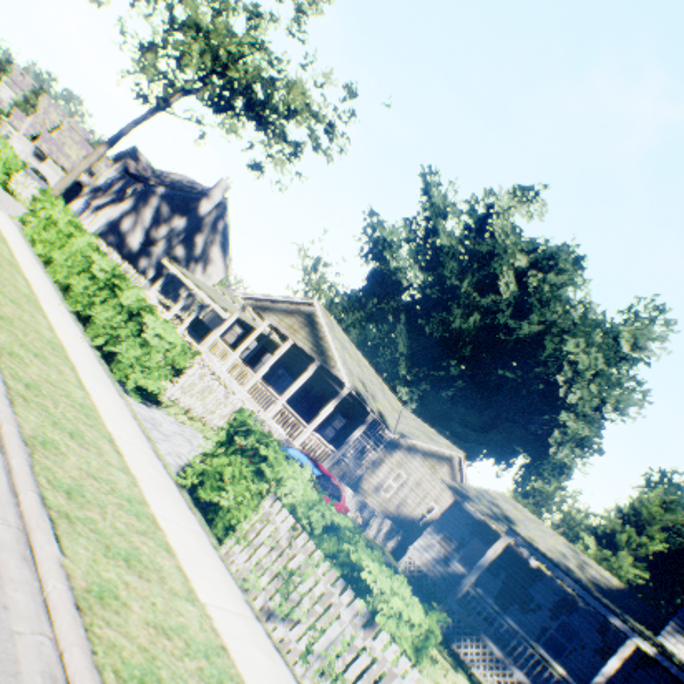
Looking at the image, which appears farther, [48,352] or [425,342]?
[425,342]

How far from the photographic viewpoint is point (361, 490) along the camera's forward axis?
2621 centimetres

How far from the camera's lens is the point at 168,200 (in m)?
47.8

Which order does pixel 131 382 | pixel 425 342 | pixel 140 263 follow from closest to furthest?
pixel 131 382 < pixel 140 263 < pixel 425 342

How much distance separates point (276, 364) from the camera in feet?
105

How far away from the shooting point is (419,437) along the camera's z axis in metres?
27.0

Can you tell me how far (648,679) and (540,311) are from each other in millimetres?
38579

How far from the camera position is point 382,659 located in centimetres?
588

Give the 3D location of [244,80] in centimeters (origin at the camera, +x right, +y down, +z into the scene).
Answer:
(-611, -1647, 3724)

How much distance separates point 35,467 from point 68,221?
1586cm

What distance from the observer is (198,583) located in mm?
6455

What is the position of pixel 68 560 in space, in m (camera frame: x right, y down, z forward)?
(-2.55, 2.06, 4.86)

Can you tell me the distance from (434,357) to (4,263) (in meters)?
52.0

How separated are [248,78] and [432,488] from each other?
29.0 meters

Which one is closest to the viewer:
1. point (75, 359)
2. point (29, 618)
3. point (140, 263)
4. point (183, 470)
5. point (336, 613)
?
point (29, 618)

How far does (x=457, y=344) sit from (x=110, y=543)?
181 ft

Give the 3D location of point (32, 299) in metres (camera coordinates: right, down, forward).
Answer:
(-7.21, -0.89, 13.06)

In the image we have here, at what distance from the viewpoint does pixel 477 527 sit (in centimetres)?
2386

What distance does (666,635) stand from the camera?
1796 cm

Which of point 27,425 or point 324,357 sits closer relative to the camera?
point 27,425

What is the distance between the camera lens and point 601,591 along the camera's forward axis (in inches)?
824

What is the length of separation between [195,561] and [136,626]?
2.28 metres

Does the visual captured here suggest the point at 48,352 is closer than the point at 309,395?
Yes
